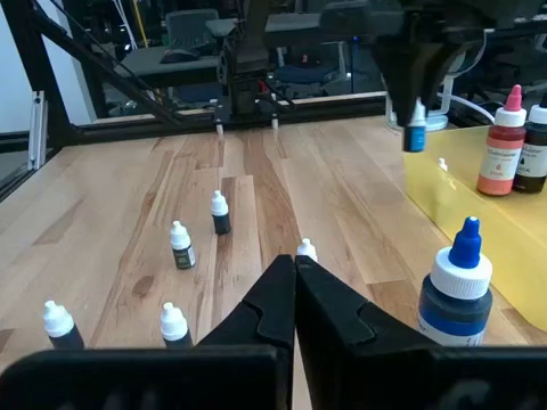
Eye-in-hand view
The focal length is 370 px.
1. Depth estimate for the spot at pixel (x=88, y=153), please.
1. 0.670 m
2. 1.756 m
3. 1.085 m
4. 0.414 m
1.
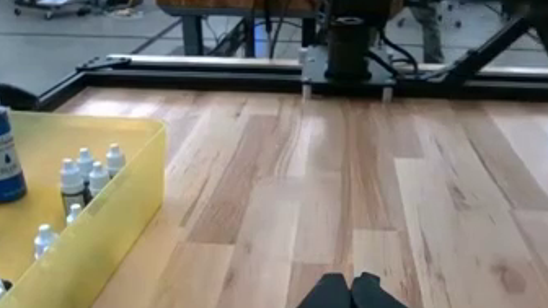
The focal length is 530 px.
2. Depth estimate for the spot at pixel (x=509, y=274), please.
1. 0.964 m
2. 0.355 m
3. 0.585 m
2.
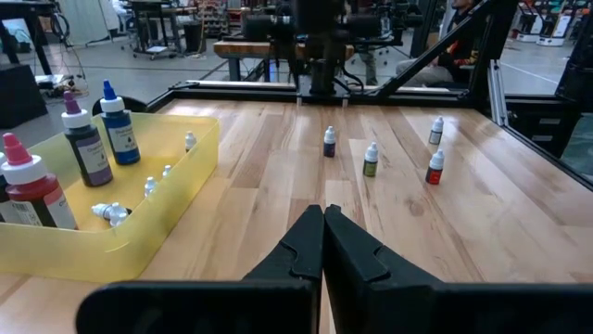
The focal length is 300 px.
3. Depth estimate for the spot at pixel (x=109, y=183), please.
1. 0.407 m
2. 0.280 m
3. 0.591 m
1.
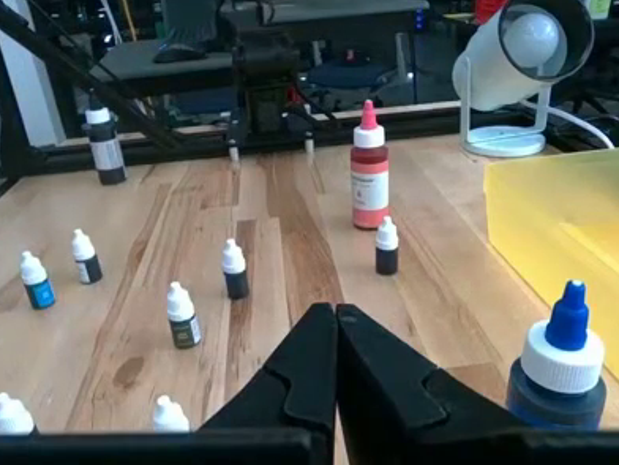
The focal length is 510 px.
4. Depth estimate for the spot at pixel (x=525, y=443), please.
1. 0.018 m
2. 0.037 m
2.
